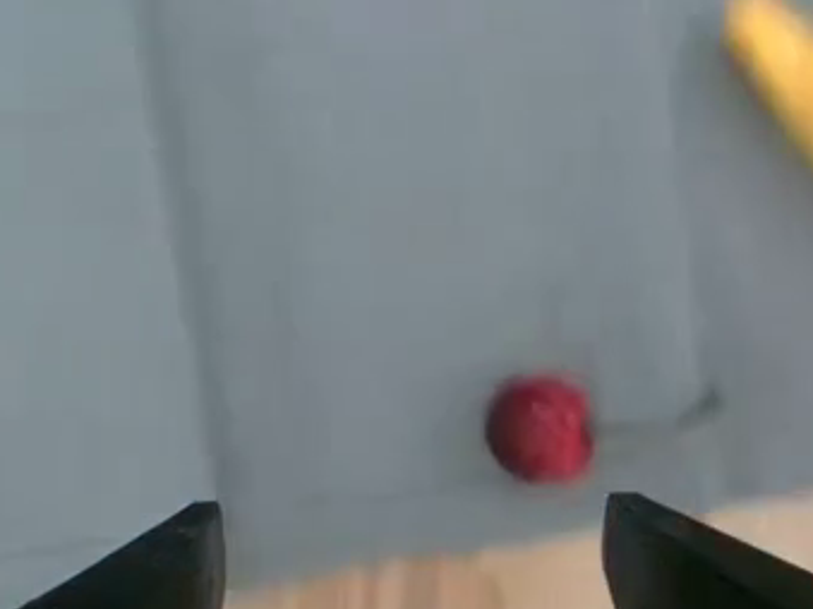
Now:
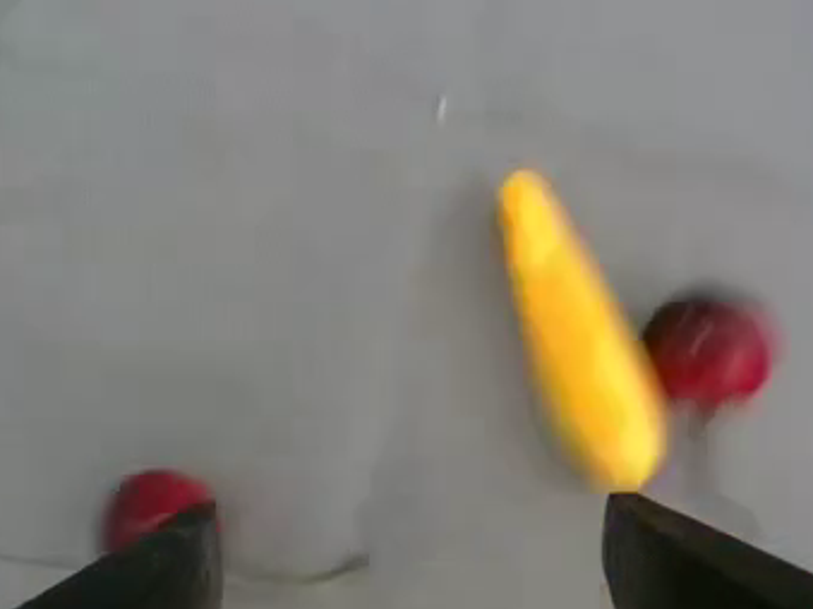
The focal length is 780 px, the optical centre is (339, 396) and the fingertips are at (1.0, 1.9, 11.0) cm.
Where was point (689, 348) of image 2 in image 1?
out of view
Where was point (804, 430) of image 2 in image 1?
out of view
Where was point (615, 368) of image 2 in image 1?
out of view
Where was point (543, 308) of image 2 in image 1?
[810, 112]
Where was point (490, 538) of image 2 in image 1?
out of view
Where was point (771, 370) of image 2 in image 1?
out of view
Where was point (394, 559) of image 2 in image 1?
[745, 381]
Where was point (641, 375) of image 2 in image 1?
out of view
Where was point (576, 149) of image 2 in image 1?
out of view
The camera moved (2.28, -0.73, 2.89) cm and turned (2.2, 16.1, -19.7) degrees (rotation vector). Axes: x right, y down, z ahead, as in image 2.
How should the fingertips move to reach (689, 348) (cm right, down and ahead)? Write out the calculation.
In image 1: out of view, so can't triangulate
Estimated depth ~ 15.4 cm
Right of the camera = (x - centre x) * depth / focal length = (689 - 339) * 15.4 / 780 = 6.9 cm
Down from the camera = (y - centre y) * depth / focal length = (348 - 396) * 15.4 / 780 = -0.9 cm
Offset = (right, down, depth) - fingertips = (6.9, -0.9, 15.4) - (1.0, 1.9, 11.0) = (5.9, -2.8, 4.4) cm
Between the fingers? no
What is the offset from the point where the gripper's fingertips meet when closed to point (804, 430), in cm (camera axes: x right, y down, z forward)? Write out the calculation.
In image 1: out of view, so can't triangulate
Estimated depth ~ 16.7 cm
Right of the camera = (x - centre x) * depth / focal length = (804 - 339) * 16.7 / 780 = 10.0 cm
Down from the camera = (y - centre y) * depth / focal length = (430 - 396) * 16.7 / 780 = 0.7 cm
Offset = (right, down, depth) - fingertips = (10.0, 0.7, 16.7) - (1.0, 1.9, 11.0) = (9.0, -1.2, 5.7) cm
Between the fingers? no
